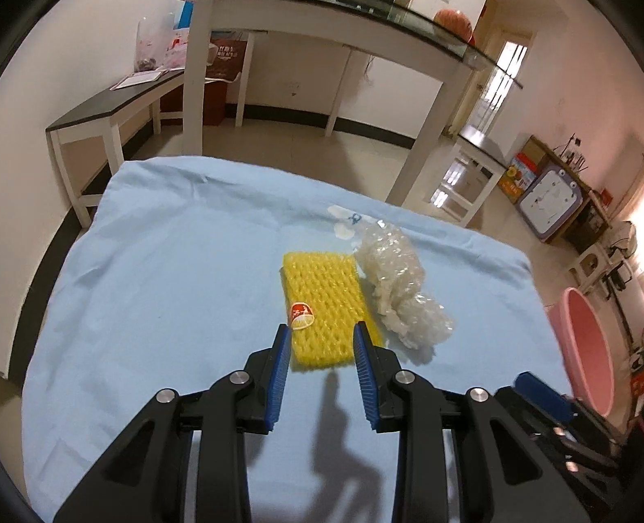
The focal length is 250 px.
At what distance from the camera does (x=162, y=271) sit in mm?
153

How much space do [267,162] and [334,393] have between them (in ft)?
4.023

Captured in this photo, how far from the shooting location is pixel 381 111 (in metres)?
1.578

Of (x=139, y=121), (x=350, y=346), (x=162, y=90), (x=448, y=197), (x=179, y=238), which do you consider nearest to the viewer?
(x=350, y=346)

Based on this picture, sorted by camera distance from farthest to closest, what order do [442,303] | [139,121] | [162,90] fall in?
1. [139,121]
2. [162,90]
3. [442,303]

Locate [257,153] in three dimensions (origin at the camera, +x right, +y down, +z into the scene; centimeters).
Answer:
(-34.1, -57.1, 121.4)

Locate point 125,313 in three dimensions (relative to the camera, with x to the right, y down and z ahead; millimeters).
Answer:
(-130, 34, 126)

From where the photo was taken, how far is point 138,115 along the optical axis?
0.937 m

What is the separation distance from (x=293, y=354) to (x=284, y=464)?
0.069 metres

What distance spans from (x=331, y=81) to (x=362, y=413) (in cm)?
179.7

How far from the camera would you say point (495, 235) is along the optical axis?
1.374m

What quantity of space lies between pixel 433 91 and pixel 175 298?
2073 millimetres

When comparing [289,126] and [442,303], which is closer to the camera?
[442,303]

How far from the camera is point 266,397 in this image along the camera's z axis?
70 millimetres

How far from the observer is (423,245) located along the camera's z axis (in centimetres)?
23.4

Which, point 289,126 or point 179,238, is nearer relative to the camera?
point 179,238

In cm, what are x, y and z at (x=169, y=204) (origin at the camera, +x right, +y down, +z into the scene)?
(-13.3, -5.0, 18.6)

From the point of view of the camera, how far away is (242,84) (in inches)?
46.14

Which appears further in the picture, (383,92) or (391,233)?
(383,92)

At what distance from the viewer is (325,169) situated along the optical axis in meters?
1.258

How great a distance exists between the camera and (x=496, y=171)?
96.7cm

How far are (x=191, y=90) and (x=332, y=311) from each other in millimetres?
554

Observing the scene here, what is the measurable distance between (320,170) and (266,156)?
29.3 centimetres
